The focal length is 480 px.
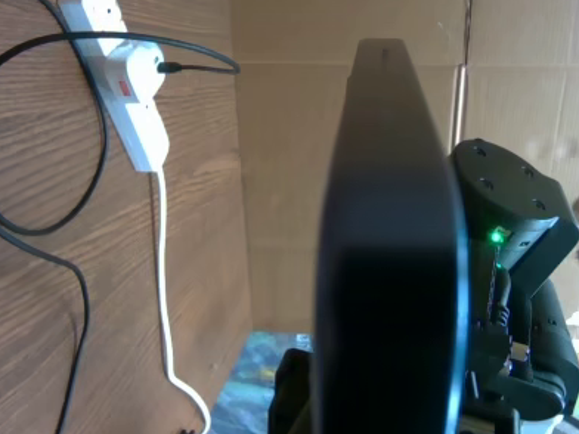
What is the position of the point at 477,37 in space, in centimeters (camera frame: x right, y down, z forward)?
(34.1, -32.4, 84.1)

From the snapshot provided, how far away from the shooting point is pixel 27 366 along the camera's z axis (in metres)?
0.42

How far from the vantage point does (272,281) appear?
1.07m

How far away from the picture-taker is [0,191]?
15.67 inches

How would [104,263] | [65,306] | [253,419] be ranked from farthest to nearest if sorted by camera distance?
[253,419], [104,263], [65,306]

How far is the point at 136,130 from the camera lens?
54.7cm

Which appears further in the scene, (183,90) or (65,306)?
(183,90)

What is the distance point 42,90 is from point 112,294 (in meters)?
0.22

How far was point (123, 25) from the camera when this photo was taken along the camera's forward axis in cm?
51.4

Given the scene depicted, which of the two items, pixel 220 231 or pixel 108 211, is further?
pixel 220 231

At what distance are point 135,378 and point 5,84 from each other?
1.165ft

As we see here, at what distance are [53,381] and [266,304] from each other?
2.170 ft

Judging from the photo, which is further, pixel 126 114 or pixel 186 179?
pixel 186 179

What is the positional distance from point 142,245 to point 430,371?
59.2 centimetres

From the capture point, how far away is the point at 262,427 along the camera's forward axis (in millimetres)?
1202

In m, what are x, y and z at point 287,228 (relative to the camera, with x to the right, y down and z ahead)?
(-0.001, 0.024, 1.030)

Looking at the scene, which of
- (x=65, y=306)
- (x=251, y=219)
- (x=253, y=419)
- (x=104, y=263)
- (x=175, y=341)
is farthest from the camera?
(x=253, y=419)

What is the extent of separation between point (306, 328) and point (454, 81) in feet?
2.02

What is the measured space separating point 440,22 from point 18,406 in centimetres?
82.8

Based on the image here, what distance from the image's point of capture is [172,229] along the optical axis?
0.69 m

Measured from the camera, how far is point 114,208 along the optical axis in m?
0.55

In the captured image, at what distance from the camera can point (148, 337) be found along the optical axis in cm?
62.6

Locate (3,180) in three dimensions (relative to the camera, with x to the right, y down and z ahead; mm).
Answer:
(-219, -27, 400)
